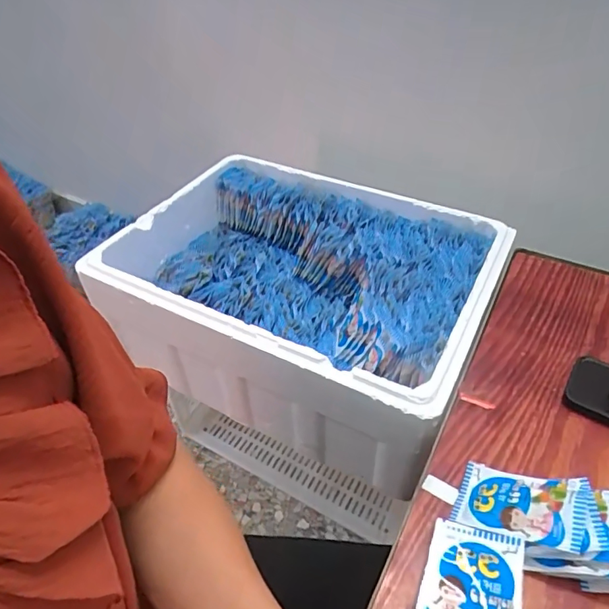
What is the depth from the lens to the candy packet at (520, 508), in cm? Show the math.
Opposite edges: (455, 500), (587, 520)
True size across the line of sight ≈ 11.9 cm
Size in the image = √((587 - 455)² + (520 - 500)²) = 134 px
Focal length ≈ 470 px
Distance = focal length · true size / size in the image = 470 · 11.9 / 134 = 41.7 cm
